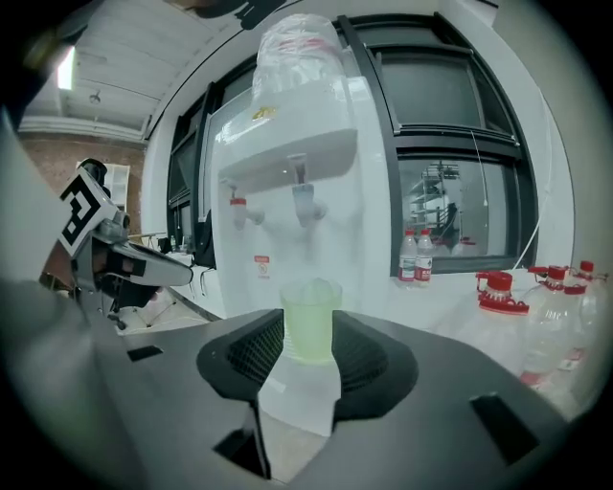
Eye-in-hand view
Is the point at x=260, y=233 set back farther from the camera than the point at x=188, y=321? No.
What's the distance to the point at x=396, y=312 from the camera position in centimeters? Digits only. 37.0
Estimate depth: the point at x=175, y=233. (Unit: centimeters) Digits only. 158.7
